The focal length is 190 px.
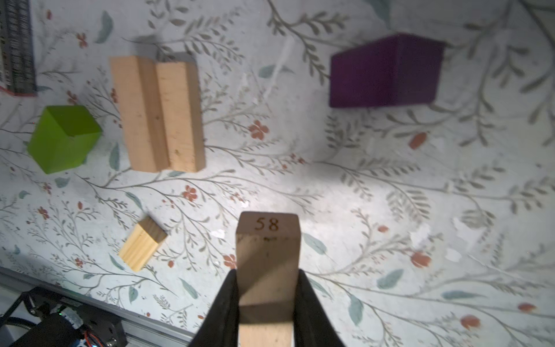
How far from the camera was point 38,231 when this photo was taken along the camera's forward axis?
281mm

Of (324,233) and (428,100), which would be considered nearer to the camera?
(428,100)

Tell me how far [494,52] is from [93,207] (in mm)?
358

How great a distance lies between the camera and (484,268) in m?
0.127

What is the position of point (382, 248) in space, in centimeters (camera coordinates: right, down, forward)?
(8.5, 5.5, 14.3)

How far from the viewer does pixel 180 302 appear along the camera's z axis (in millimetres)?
231

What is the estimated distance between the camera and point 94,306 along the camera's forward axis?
0.296 metres

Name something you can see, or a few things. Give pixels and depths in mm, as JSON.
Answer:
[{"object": "pale wood brick", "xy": [267, 249], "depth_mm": 73}]

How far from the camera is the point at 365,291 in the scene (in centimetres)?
15.7

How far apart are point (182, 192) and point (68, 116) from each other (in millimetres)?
117

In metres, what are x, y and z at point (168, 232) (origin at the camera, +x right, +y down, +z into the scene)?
(-0.103, 0.062, 0.204)

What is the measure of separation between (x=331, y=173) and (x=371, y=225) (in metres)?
0.046

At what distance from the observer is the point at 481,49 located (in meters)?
0.100

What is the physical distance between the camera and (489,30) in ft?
0.318

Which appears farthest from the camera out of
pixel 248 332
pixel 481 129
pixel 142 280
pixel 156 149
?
pixel 142 280

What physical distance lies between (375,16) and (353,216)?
0.117m

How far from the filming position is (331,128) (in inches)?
5.14

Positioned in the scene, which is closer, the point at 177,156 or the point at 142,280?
the point at 177,156
